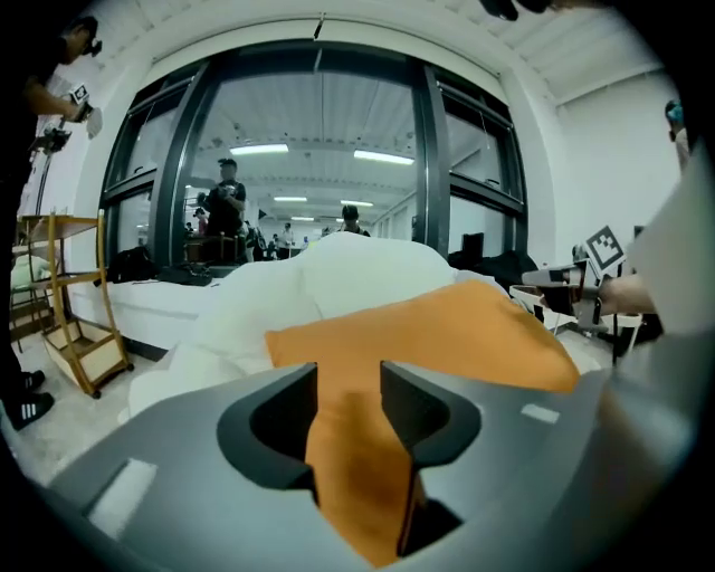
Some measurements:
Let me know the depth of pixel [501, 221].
It's about 118cm away.
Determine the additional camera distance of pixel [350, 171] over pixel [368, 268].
Just about 369cm.
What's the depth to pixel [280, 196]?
The camera is 476cm from pixel [280, 196].
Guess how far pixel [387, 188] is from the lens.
The camera is 489cm from pixel [387, 188].
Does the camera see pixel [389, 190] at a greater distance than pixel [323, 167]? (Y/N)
Y
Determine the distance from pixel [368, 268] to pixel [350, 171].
About 472cm.
